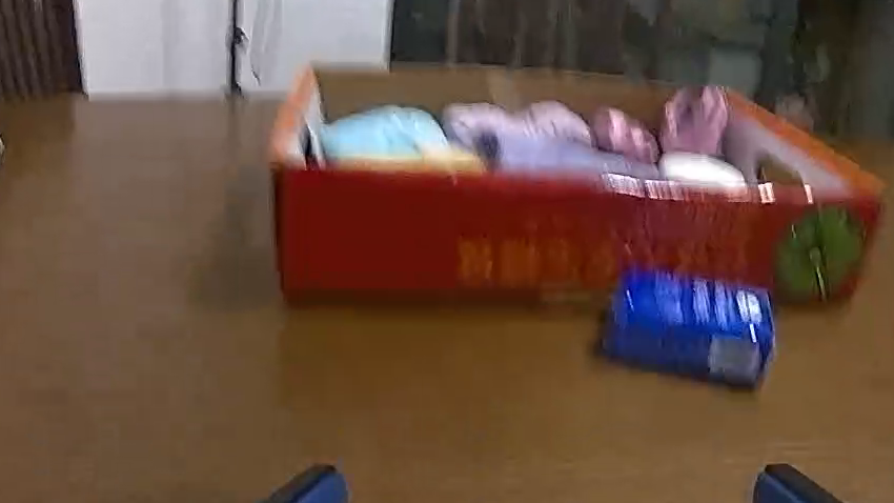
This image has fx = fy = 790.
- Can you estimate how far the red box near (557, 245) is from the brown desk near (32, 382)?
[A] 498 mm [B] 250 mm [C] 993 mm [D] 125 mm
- B
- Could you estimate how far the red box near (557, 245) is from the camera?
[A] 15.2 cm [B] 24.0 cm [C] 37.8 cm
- C
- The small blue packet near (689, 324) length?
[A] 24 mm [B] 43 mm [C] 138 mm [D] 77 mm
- D
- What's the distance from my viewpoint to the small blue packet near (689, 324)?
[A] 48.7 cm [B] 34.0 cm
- B
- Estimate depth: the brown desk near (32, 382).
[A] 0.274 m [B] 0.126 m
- A
